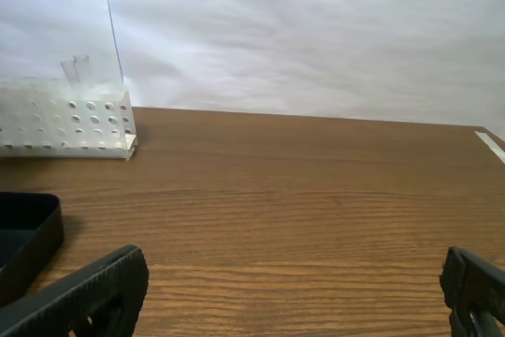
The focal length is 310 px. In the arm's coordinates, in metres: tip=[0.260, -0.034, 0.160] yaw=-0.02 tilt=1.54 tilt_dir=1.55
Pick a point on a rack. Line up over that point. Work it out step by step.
Rack: at (64, 126)
Spot straight below the gripper: below the image
Gap right in the image ≈ -0.296 m
Gap up in the image ≈ 0.298 m
Image right, in the arm's axes = (cos(yaw), sin(yaw)) = (cos(-0.02), sin(-0.02)) = (1.000, -0.020)
Image up, in the arm's axes = (-sin(yaw), cos(yaw)) = (0.020, 1.000)
Move = gap right * image right + gap up * image up = -0.296 * (1.000, -0.020) + 0.298 * (0.020, 1.000) = (-0.290, 0.304) m
Target = tip + move = (0.260, -0.034) + (-0.290, 0.304) = (-0.030, 0.270) m
Length of the move = sqrt((-0.290)^2 + 0.304^2) = 0.420 m
Lined up before the move (within 0.02 m)? 0.420 >= 0.02, so no
